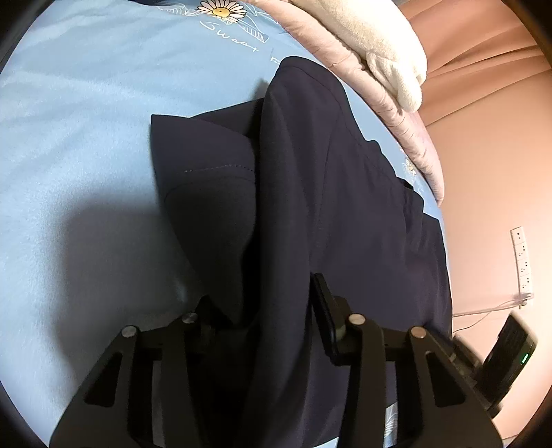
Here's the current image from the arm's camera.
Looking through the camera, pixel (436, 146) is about 102.1 cm away.
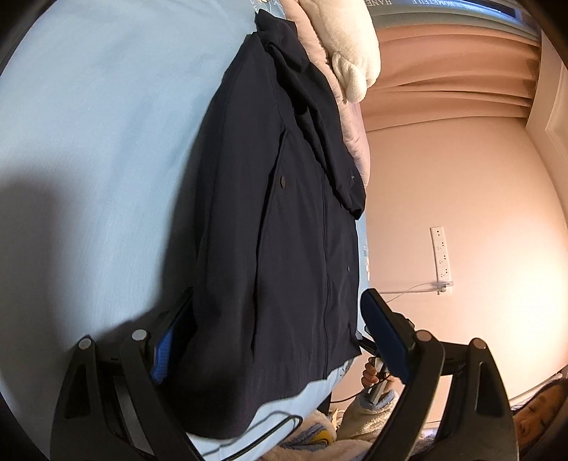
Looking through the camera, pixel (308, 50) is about 44.3 cm away.
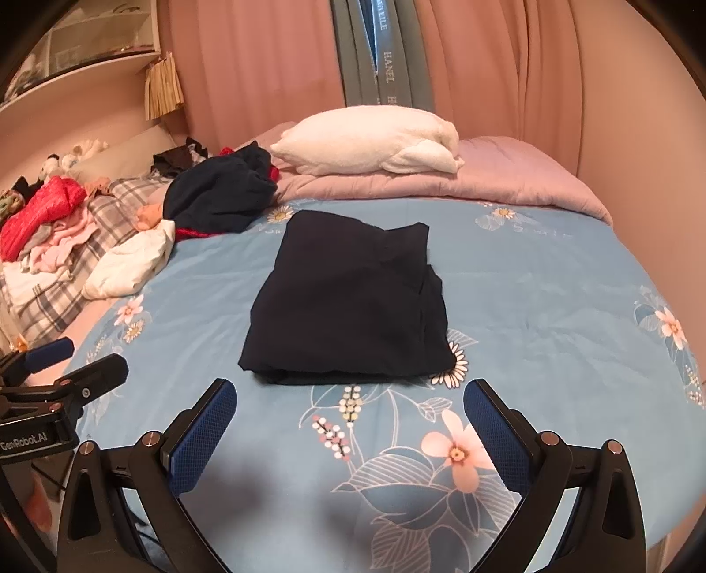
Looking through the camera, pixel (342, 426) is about 24.1 cm away.
